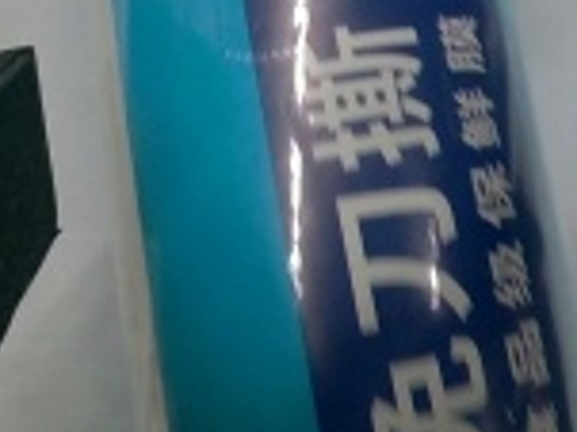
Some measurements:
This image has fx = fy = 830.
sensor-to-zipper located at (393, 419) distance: can't see any zipper
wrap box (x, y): (349, 139)
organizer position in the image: no organizer visible
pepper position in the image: not in this picture
